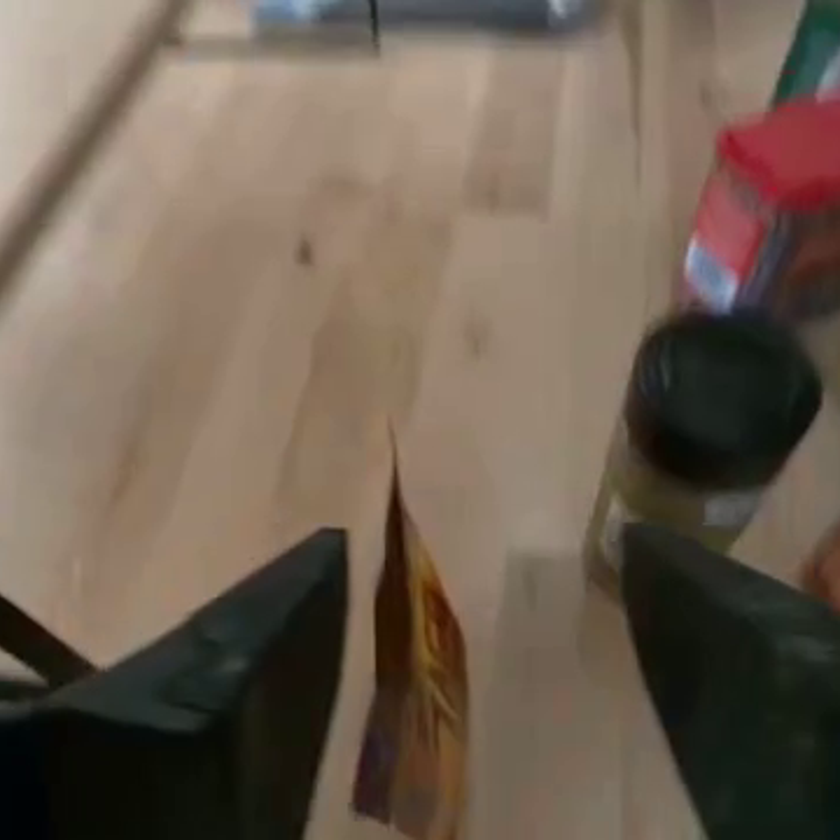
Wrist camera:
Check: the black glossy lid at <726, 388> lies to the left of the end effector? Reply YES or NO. NO
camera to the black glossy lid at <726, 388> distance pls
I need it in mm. 183 mm
